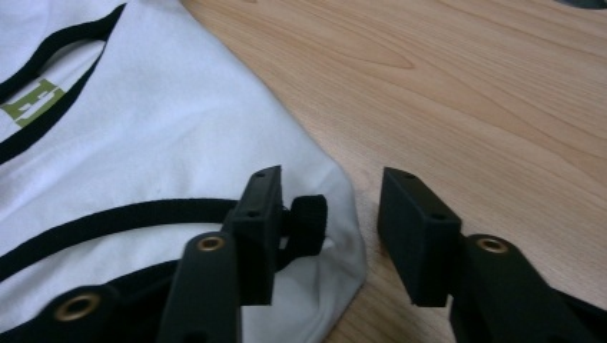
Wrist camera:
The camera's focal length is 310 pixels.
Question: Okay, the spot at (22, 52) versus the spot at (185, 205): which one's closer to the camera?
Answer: the spot at (185, 205)

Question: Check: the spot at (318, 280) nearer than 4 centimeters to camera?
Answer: no

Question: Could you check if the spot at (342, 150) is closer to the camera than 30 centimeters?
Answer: yes

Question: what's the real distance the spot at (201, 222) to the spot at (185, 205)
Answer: 0.7 centimeters

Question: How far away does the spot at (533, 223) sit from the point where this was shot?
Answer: 10.7 centimeters

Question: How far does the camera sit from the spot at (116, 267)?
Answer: 9.1 centimeters

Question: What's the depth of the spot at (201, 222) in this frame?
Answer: 9.5 centimeters

